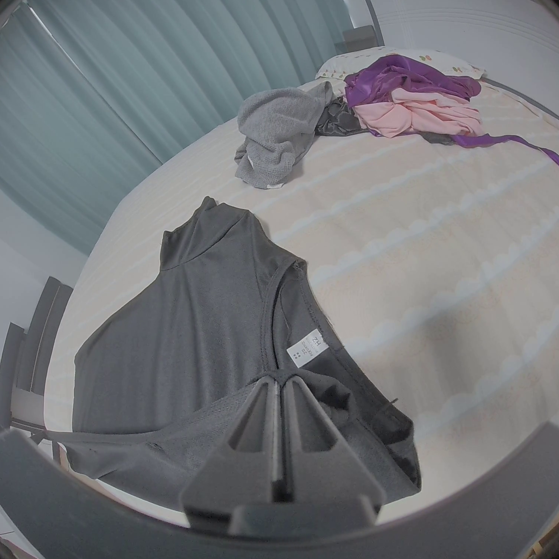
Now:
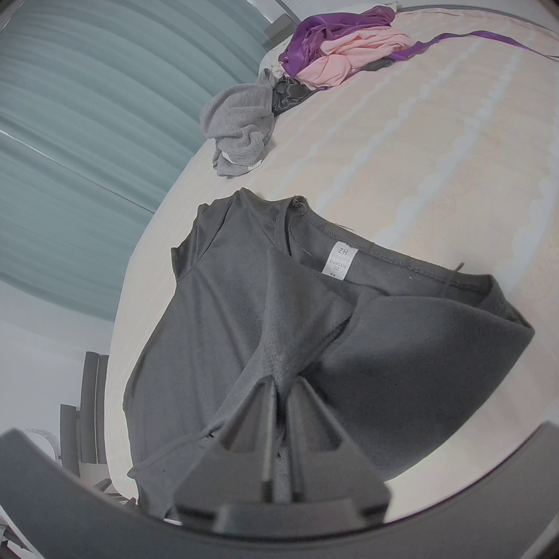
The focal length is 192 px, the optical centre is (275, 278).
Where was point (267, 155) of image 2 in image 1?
[290, 181]
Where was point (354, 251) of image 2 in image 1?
[325, 346]
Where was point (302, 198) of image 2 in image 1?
[303, 264]
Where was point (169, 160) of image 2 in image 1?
[196, 117]
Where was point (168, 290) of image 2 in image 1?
[149, 270]
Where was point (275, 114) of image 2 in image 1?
[316, 134]
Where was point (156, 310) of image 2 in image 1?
[132, 282]
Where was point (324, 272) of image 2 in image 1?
[291, 349]
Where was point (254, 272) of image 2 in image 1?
[235, 312]
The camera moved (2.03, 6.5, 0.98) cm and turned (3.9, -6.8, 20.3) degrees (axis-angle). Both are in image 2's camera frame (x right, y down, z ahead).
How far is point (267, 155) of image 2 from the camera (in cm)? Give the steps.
In image 1: (290, 181)
Lens distortion: too large to triangulate
Depth by eye ≈ 29.2 cm
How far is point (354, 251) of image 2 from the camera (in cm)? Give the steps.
In image 1: (325, 346)
Lens distortion: small
Corrected for the turn = (325, 346) rotated by (-3.9, 6.8, -20.3) degrees = (376, 337)
Parallax in y = 337 - 251 = 86 px
Pixels from centre = 337 - 278 = 59 px
Depth = (focal length * move down - pixels from centre * move ahead) / parallax = (192 * 6.5 - 59 * 0.98) / 86 = (1248 - 57.82) / 86 = 1190.18 / 86 = 13.8 cm
